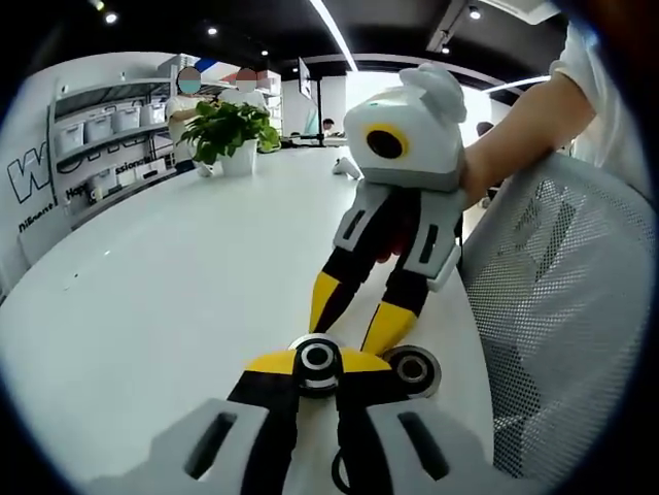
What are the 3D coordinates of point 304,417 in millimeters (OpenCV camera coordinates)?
(-13, 99, 102)

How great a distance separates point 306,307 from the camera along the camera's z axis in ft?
0.61

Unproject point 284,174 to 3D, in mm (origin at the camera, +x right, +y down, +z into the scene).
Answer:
(-135, -248, 670)

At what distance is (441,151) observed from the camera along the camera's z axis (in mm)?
104

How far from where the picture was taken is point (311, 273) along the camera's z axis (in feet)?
0.74

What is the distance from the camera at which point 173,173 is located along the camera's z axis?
1.94 metres

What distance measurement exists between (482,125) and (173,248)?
2526 mm

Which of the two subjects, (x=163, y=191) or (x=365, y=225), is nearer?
(x=365, y=225)

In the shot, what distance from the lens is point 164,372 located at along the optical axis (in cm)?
11.3

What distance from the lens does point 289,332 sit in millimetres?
161

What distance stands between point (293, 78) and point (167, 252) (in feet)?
20.40

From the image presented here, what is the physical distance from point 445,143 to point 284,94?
609.7cm

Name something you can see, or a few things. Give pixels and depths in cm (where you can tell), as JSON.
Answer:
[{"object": "wheel", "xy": [317, 359], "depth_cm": 12.7}, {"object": "grey mesh chair", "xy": [556, 309]}]

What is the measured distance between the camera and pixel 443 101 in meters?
0.09

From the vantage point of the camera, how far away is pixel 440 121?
9.8cm

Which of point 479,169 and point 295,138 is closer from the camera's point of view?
point 479,169

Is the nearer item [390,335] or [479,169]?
[390,335]

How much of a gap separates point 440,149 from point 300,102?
5.86 metres
